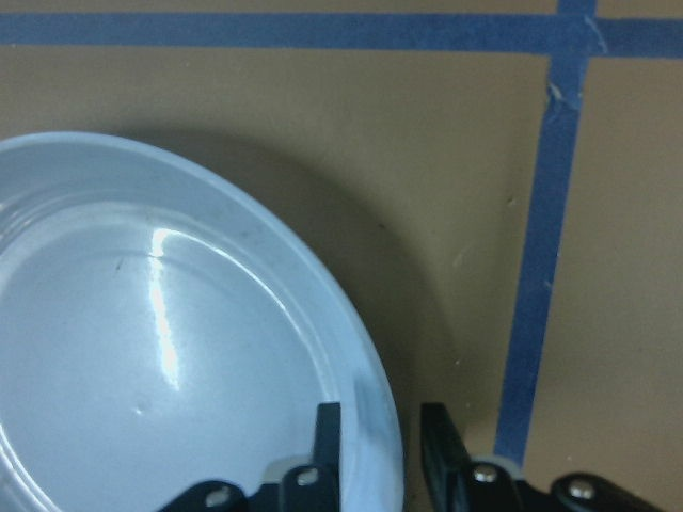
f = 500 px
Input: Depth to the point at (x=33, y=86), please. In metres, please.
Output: Looks like 0.170 m.
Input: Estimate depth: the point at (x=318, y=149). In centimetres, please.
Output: Looks like 15.5 cm.
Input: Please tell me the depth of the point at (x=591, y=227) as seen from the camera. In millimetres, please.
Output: Close to 143 mm.
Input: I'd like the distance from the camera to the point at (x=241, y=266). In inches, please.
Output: I'd say 6.5 in.
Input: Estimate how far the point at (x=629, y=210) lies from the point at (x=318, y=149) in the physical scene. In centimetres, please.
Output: It comes to 9.2 cm.
